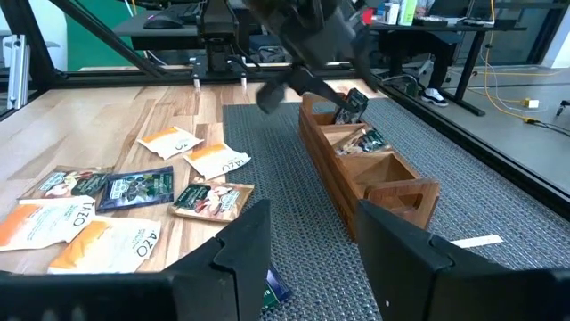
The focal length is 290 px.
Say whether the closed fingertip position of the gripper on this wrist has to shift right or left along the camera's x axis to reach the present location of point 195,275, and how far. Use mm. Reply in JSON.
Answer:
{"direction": "left", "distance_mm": 24}

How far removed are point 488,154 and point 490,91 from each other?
3679 mm

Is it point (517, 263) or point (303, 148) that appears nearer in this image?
point (517, 263)

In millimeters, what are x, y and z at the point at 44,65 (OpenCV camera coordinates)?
(-509, -199, 591)

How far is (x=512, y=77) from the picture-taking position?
3.834m

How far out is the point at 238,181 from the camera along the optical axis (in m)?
0.356

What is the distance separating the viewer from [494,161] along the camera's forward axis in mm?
394

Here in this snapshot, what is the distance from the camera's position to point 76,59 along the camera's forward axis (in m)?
2.715

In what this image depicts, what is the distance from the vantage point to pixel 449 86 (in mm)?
3361

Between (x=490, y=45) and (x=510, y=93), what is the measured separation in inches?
26.63

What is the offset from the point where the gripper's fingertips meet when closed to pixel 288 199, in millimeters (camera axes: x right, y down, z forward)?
(-12, 25, 221)

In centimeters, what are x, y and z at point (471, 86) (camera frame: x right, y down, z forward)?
(218.4, -89.4, 342.1)

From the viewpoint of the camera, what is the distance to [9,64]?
1.799 feet

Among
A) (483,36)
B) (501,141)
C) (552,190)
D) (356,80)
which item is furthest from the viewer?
(483,36)

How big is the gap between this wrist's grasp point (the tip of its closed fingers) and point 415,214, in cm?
19.5

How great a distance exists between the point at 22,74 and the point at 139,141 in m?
0.337

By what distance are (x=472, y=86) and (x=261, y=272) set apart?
410.5 centimetres

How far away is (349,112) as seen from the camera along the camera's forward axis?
1.383 ft

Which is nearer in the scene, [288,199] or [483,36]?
[288,199]

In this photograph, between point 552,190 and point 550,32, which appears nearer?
point 552,190

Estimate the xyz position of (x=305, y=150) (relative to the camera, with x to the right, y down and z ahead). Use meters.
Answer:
(0.023, -0.017, 0.428)

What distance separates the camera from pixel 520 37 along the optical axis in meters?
3.793

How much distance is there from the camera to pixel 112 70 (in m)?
0.685

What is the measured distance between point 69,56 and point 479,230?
347.3cm

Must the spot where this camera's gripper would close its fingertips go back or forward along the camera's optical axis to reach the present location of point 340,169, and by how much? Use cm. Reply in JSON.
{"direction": "forward", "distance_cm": 18.8}

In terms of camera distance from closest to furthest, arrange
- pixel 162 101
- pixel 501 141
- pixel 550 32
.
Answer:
pixel 162 101 < pixel 501 141 < pixel 550 32

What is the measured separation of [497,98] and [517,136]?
3.306 ft
